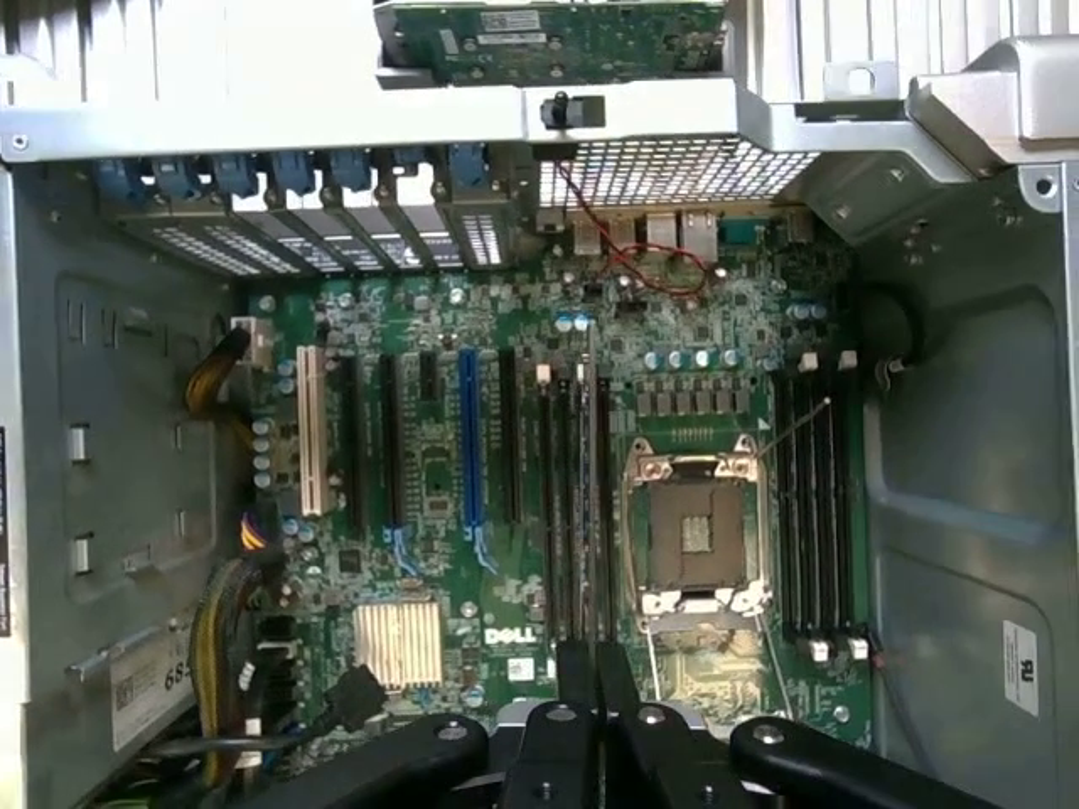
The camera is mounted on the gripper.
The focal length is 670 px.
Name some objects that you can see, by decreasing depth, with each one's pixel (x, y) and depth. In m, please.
1. green circuit board: [683, 376], 0.353 m
2. red wire: [624, 257], 0.352 m
3. green circuit board: [462, 44], 0.315 m
4. black cable connector: [356, 696], 0.301 m
5. black cable connector: [235, 344], 0.292 m
6. yellow black cable bundle: [204, 383], 0.281 m
7. yellow black cable bundle: [228, 592], 0.270 m
8. metal computer case: [966, 198], 0.231 m

